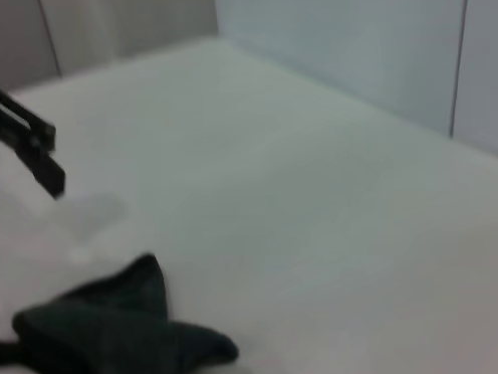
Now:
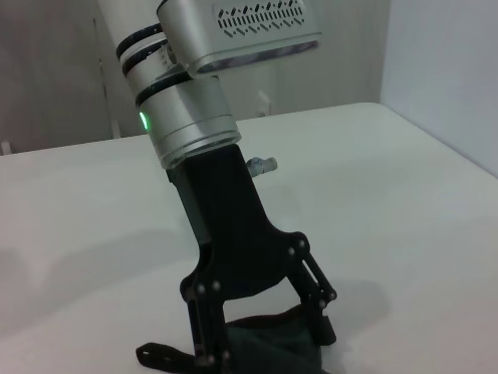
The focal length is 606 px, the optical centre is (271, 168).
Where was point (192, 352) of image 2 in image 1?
[13, 338]
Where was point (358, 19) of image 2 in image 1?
out of view
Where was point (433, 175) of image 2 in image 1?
[277, 98]
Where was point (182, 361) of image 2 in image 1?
[1, 351]
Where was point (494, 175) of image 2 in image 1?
[337, 87]
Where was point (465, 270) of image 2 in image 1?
[317, 184]
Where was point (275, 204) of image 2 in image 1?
[109, 159]
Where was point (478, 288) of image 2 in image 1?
[331, 198]
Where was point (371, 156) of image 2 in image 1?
[212, 91]
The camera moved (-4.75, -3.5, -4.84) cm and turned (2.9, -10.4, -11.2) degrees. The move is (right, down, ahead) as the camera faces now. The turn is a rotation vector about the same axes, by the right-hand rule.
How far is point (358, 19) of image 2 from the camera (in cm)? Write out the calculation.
Match in image 1: out of view, so can't triangulate
Depth by eye ≈ 117.0 cm
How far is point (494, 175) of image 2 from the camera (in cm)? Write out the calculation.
Match in image 1: (337, 87)
Lens distortion: small
With the camera's turn undone = (337, 87) rotated by (-2.9, 10.4, 11.2) degrees = (463, 141)
Disparity in y = 141 - 175 = -34 px
Pixels from centre = 141 - 168 = -27 px
Depth = (focal length × move down - pixels from centre × move ahead) / disparity = (606 × (-3.5) - (-27) × (-4.84)) / (-34) = (-2121 - 130.68) / (-34) = -2251.68 / (-34) = 66.2 cm
